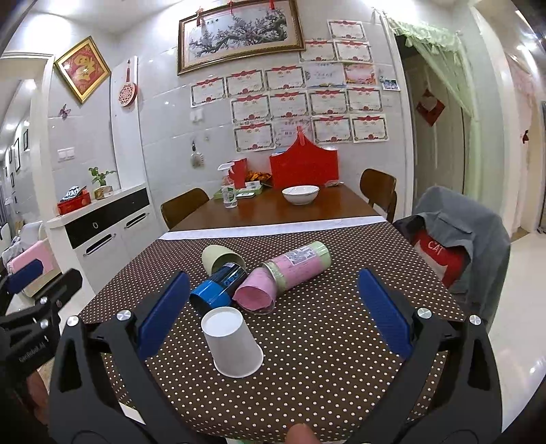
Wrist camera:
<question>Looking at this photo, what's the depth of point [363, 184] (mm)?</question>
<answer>1234 millimeters</answer>
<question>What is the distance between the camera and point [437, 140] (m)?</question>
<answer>1.657 meters</answer>
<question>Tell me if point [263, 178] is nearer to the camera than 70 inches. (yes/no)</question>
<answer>Yes</answer>
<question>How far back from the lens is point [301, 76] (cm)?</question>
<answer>123.1 centimeters</answer>
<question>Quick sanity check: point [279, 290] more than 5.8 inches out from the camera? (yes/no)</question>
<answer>Yes</answer>
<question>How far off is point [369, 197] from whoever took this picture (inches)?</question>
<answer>44.4 inches</answer>
